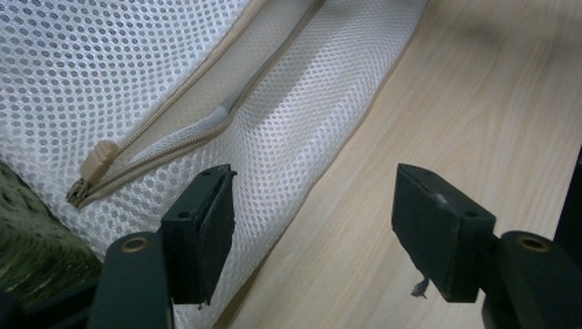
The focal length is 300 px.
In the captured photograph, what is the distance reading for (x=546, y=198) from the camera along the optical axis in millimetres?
179

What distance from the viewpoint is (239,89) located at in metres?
0.181

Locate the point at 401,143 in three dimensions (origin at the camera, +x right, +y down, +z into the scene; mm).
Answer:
(69, -14, 187)

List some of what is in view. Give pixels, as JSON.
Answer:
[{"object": "mesh", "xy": [137, 67]}]

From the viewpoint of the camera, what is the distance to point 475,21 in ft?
0.797

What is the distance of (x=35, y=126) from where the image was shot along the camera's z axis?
123 millimetres

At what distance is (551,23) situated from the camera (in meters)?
0.248

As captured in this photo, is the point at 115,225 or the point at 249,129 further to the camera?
the point at 249,129

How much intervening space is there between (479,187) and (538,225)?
38mm

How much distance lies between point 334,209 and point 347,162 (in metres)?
0.031

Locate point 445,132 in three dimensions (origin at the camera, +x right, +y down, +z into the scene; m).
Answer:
(0.101, -0.021, 0.194)

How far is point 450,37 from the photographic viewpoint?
0.232 m

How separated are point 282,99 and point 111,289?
0.494 ft

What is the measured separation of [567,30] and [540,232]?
0.189m

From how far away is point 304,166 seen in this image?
0.167m

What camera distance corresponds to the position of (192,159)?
103 mm

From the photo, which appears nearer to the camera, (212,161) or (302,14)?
(212,161)

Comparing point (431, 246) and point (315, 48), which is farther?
point (315, 48)
